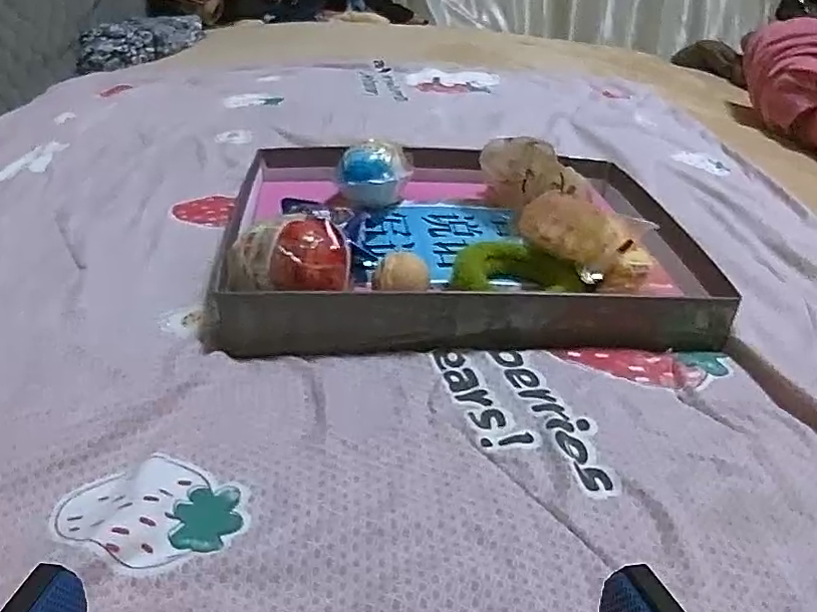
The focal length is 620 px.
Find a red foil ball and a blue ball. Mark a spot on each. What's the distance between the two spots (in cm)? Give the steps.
Red foil ball: at (306, 256), depth ≈ 31.0 cm
Blue ball: at (371, 176), depth ≈ 41.9 cm
Difference in the image plane ≈ 9.1 cm
Depth difference = 41.9 - 31.0 = 10.9 cm
Straight-line distance = √(difference in the image plane² + depth difference²) = √(9.1² + 10.9²) = 14.2 cm
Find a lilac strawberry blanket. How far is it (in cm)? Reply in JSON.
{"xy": [319, 607], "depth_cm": 19.4}
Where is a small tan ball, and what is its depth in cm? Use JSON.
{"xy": [399, 271], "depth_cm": 33.0}
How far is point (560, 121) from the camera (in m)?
0.622
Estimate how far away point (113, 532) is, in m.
0.212
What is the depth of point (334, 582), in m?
0.202
